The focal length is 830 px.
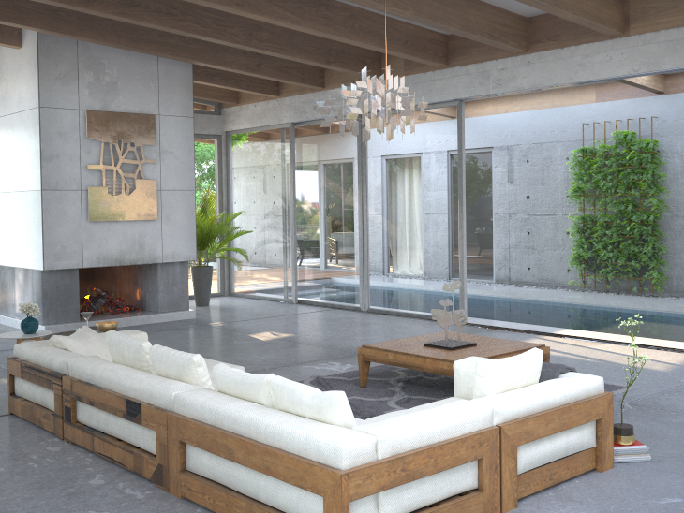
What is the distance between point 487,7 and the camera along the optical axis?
8.56m

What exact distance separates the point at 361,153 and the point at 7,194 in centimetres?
462

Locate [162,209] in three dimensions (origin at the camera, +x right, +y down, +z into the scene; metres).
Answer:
(-2.32, -0.61, 10.81)

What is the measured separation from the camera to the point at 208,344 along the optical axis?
9.00 m

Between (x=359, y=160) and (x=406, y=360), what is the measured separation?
560 centimetres

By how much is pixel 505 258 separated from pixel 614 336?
586 centimetres

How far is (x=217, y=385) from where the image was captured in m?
4.33

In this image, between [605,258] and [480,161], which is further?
[480,161]

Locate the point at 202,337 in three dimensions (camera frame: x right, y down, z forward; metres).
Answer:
(-1.58, 0.92, 9.53)

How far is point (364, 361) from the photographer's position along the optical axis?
21.9ft

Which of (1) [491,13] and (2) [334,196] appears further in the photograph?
(2) [334,196]

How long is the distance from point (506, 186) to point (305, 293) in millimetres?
4463

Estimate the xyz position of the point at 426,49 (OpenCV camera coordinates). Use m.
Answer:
(1.00, -2.44, 9.67)

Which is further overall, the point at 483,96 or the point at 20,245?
the point at 20,245

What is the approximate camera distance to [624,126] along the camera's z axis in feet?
42.2

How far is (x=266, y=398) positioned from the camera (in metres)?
4.07

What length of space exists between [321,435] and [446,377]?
3649mm

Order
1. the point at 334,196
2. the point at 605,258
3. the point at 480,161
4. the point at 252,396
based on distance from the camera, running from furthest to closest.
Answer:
the point at 480,161 → the point at 605,258 → the point at 334,196 → the point at 252,396

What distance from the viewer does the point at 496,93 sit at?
9.42 metres

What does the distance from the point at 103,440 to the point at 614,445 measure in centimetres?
295

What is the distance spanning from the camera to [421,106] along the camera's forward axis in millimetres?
6007

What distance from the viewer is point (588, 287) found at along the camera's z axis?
1353 centimetres

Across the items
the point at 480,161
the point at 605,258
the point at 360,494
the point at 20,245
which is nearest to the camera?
the point at 360,494
